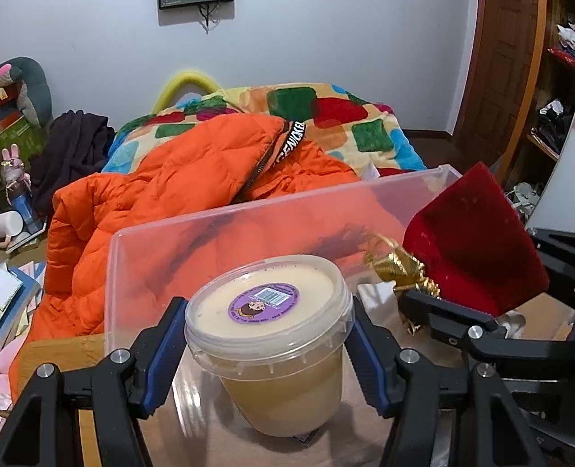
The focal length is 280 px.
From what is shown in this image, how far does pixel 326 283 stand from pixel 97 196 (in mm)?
315

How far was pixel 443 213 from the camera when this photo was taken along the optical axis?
0.132 m

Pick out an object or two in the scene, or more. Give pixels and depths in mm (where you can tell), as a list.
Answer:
- clear plastic bin (266, 214)
- pouch (474, 246): 122 mm
- orange puffer jacket (176, 192): 236 mm

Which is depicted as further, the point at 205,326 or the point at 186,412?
the point at 186,412

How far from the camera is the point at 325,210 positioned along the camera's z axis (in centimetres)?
17.7

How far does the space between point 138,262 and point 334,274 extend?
0.115 metres

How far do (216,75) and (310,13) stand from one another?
687mm

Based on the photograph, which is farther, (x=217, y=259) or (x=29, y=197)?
(x=29, y=197)

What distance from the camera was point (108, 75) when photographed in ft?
3.699

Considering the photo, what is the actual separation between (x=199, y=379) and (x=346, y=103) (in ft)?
2.649

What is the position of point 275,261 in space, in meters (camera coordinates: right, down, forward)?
(-0.005, 0.013, 0.130)

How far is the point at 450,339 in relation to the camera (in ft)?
0.339

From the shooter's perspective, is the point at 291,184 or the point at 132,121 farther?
the point at 132,121

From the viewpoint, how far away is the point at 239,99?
0.841m

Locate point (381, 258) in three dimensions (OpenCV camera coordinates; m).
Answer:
(0.052, 0.014, 0.148)

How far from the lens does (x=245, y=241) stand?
170 mm

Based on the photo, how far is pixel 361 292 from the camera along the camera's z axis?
0.647 ft

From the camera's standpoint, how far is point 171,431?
0.404 ft
